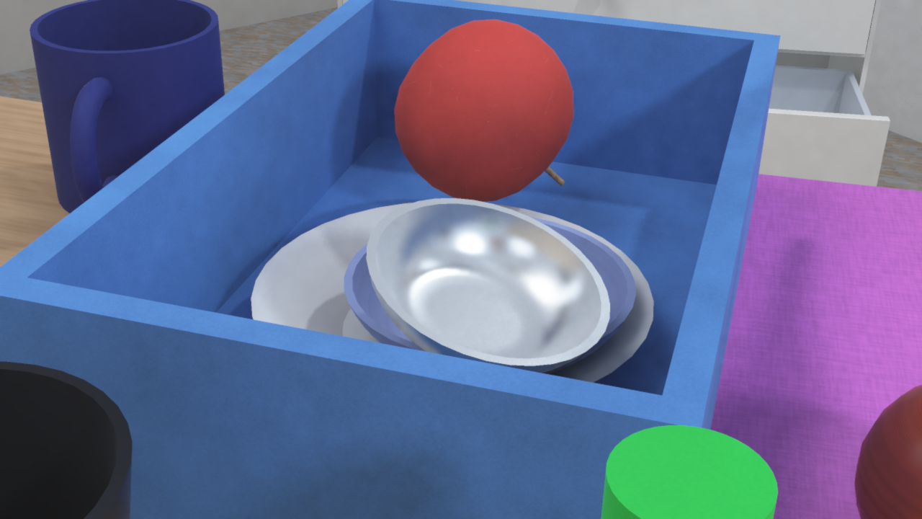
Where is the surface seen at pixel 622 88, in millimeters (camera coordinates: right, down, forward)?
(75, -80, 549)

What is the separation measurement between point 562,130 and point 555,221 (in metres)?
0.037

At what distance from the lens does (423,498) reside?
1.022 feet

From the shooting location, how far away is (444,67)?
0.462 m

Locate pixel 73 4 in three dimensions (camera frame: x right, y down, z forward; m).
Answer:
(-0.175, -0.115, 0.533)

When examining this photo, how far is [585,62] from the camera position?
0.548m

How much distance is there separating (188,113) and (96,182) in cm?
5.6

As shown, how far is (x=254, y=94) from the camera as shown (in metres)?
0.454

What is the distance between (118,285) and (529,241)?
0.136 meters

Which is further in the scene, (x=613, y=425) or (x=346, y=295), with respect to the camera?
(x=346, y=295)

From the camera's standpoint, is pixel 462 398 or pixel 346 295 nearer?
pixel 462 398

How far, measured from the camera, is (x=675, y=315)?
0.455m

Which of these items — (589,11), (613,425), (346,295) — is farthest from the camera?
(589,11)

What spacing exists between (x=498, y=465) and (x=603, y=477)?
0.089 ft

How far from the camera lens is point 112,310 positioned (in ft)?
1.038

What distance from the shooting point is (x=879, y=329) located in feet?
1.491

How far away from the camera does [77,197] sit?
517mm
